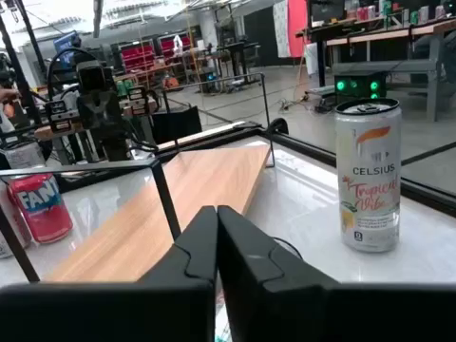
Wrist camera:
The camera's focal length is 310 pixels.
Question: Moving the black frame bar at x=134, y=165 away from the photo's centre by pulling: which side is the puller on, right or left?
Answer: Left.

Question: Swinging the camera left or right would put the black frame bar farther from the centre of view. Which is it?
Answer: Right.

